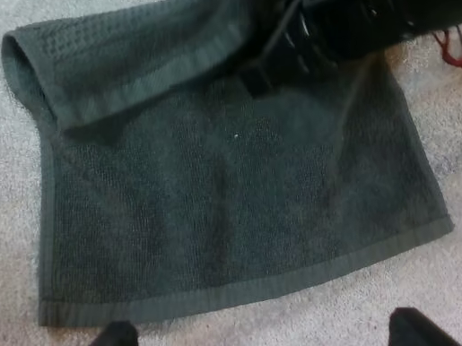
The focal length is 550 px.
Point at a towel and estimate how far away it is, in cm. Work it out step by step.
Location: (197, 195)
Edges: (42, 187), (405, 101)
Apparent size = sqrt((405 - 42)^2 + (187 - 101)^2) = 373 px
Actual size: about 25.4 cm
Distance = focal length * actual size / apparent size = 550 * 25.4 / 373 = 37.5 cm
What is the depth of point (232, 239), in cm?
34.8
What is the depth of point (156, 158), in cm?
35.2
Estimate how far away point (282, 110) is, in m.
0.377
